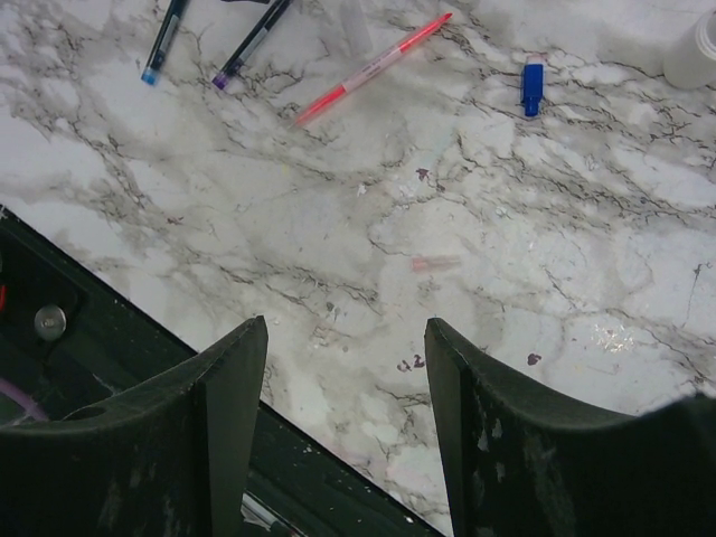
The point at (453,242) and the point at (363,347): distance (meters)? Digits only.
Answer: 0.101
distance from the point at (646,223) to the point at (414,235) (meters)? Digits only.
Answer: 0.156
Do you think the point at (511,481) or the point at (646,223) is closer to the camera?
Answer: point at (511,481)
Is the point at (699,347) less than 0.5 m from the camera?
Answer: Yes
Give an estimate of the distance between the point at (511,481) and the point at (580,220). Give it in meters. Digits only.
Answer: 0.279
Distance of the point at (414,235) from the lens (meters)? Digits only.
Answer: 0.319
